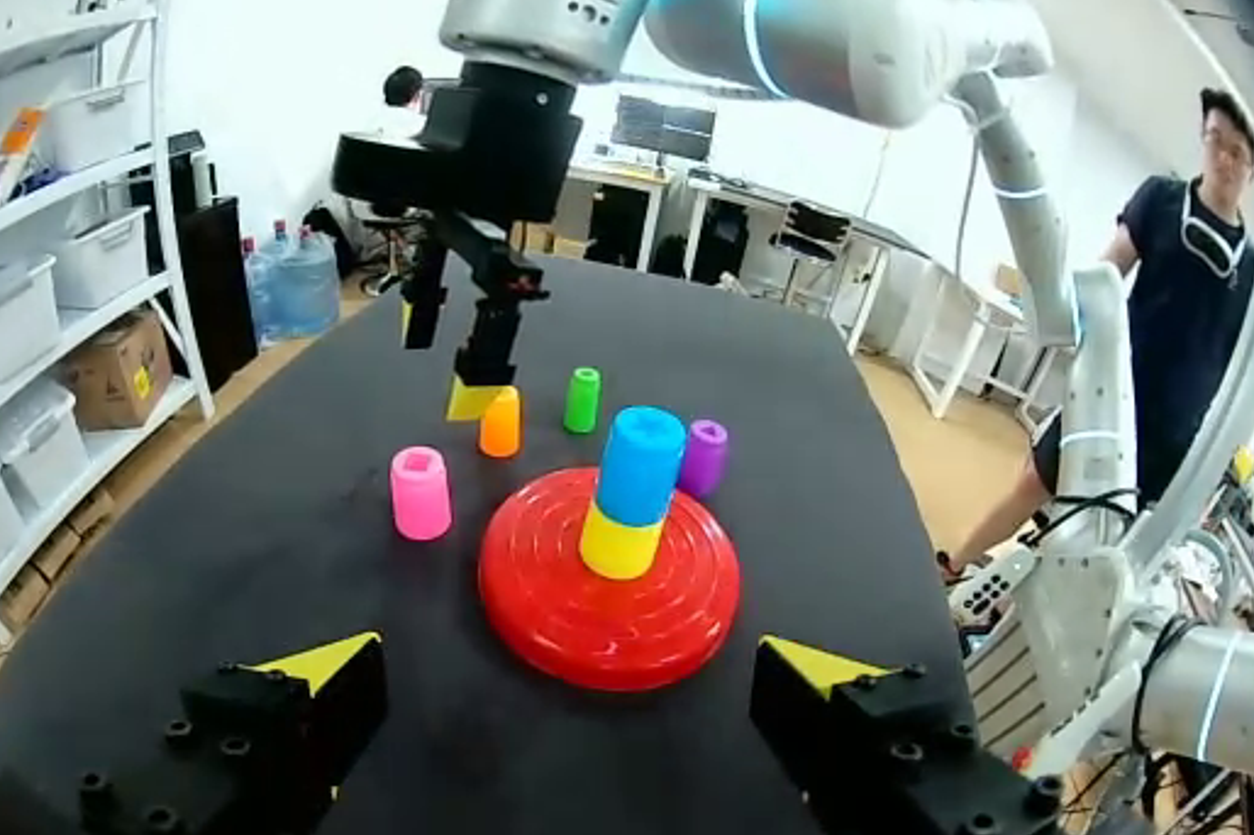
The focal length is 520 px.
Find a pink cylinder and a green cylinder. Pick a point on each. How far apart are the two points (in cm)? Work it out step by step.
Pink cylinder: pixel (423, 499), depth ≈ 32.6 cm
Green cylinder: pixel (584, 389), depth ≈ 44.2 cm
Gap across the image ≈ 13.8 cm
Depth gap = 44.2 − 32.6 = 11.6 cm
Total distance = √(gap across the image² + depth gap²) = √(13.8² + 11.6²) = 18.0 cm
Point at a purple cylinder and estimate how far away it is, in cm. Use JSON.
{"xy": [708, 438], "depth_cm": 38.4}
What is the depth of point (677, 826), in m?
0.207
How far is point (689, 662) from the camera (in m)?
0.274
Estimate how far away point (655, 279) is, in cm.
86.4
